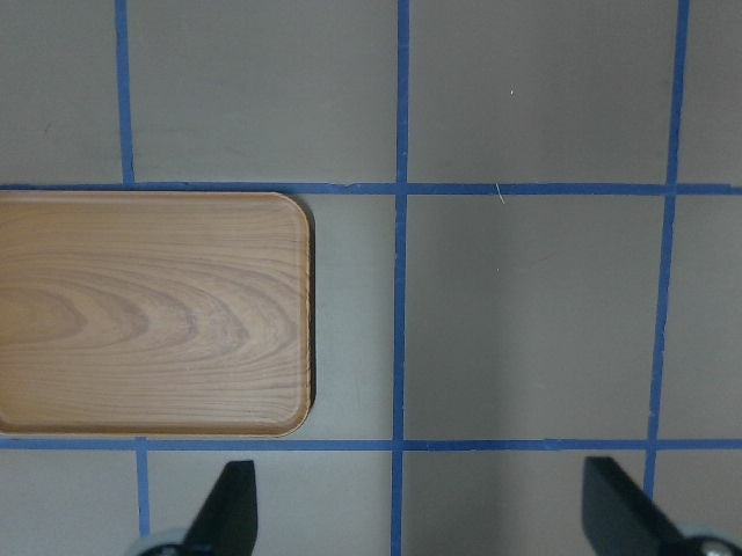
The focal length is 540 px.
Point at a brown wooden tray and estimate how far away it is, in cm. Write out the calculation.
Location: (150, 314)
Edges: (157, 192), (157, 434)
Apparent size = 434 − 192 = 242 px
True size ≈ 22.5 cm
Distance = focal length × true size / apparent size = 540 × 22.5 / 242 = 50.2 cm
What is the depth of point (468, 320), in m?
0.50
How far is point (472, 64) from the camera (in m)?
0.47
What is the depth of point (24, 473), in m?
0.51
